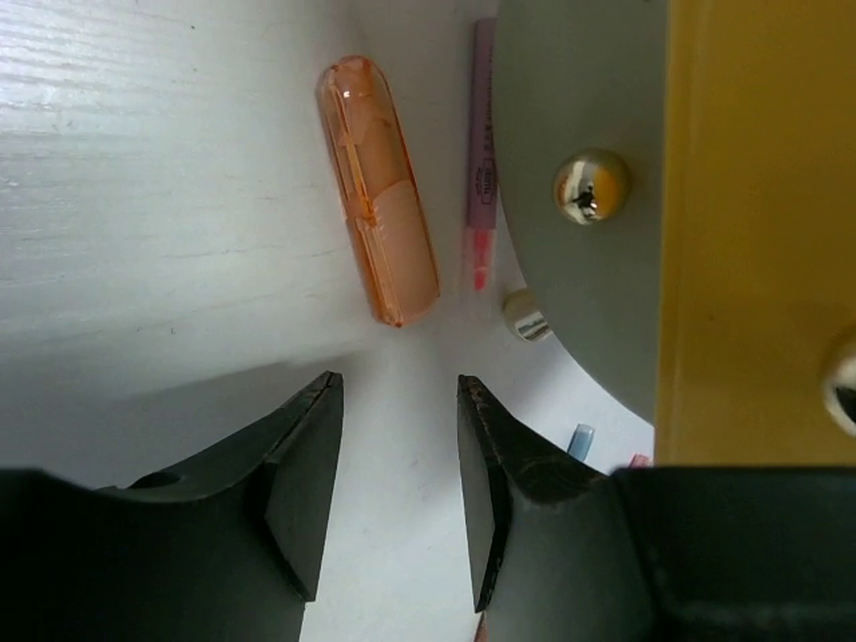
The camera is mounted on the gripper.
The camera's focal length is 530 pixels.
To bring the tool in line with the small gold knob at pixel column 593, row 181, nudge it right.
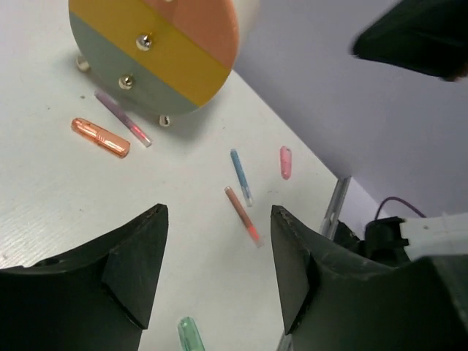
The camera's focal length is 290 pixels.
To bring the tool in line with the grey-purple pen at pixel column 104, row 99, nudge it left.
